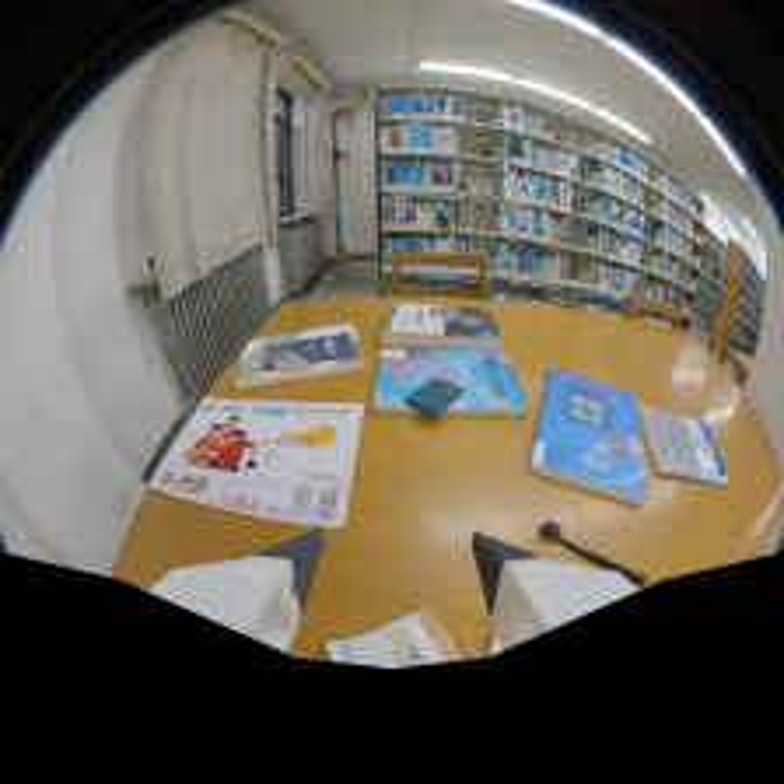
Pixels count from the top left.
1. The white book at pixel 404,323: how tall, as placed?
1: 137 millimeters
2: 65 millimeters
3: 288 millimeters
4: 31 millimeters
4
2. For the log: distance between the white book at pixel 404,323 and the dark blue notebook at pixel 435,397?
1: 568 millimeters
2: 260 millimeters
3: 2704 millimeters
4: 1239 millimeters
2
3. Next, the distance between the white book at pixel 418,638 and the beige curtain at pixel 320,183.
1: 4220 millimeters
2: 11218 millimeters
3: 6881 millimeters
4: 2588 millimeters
1
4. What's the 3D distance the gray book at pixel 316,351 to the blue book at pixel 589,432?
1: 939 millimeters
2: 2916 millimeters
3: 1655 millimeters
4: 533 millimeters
4
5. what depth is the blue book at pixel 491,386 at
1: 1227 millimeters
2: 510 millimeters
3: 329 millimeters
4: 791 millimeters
2
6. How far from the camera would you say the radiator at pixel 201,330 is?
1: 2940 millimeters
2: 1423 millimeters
2
